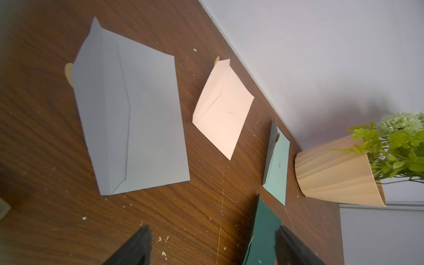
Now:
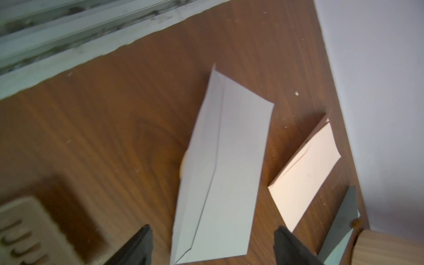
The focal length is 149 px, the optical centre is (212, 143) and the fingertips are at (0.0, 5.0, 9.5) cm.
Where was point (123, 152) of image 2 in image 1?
[14, 95]
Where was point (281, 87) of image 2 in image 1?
[177, 44]
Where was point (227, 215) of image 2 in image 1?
[157, 147]
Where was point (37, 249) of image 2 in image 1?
out of view
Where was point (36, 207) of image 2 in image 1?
out of view
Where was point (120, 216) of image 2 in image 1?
[28, 154]
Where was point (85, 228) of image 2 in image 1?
out of view
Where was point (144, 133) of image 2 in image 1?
[36, 78]
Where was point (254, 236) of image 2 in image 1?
[193, 164]
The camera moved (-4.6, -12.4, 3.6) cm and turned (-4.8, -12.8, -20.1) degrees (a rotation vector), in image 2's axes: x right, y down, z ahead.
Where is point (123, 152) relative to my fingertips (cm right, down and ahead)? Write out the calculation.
In image 1: (14, 95)
Lens distortion: small
With the camera's turn undone = (14, 95) rotated by (4.8, 12.8, 20.1) degrees = (103, 43)
Parallax in y = 43 - 152 = -109 px
Pixels from centre = 43 - 143 = -100 px
Depth = (focal length × move down - pixels from centre × move ahead) / parallax = (149 × (-12.4) - (-100) × 3.6) / (-109) = (-1847.6 - (-360)) / (-109) = -1487.6 / (-109) = 13.6 cm
Right of the camera = (x - centre x) × depth / focal length = (123 - 212) × 13.6 / 149 = -8.1 cm
Down from the camera = (y - centre y) × depth / focal length = (152 - 143) × 13.6 / 149 = 0.8 cm
From the fingertips = (right, down, depth) - fingertips = (-8.1, 0.8, 13.6) - (0.0, 5.0, 9.5) = (-8.1, -4.2, 4.1) cm
Between the fingers? no
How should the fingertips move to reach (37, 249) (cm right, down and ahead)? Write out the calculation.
In image 1: out of view, so can't triangulate
Depth ≈ 10.4 cm
Right of the camera ≈ -12.3 cm
Down from the camera ≈ 6.9 cm
From the fingertips = (right, down, depth) - fingertips = (-12.3, 6.9, 10.4) - (0.0, 5.0, 9.5) = (-12.3, 1.9, 0.9) cm
Between the fingers? no
